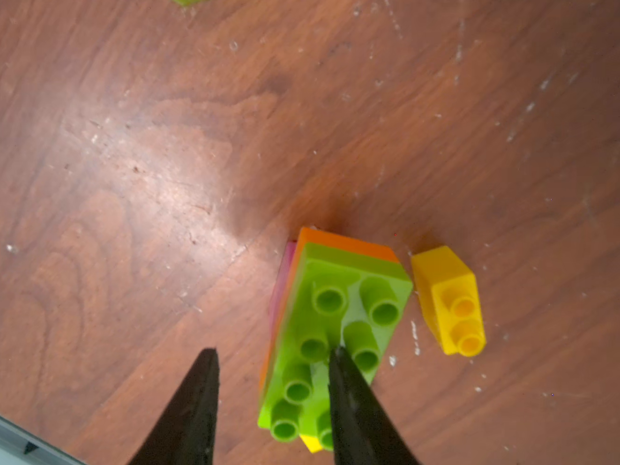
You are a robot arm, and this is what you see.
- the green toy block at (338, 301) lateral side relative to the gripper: right
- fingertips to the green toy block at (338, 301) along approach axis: 6 millimetres
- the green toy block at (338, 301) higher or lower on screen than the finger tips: higher
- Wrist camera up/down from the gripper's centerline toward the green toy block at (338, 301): up
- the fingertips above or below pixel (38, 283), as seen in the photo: below
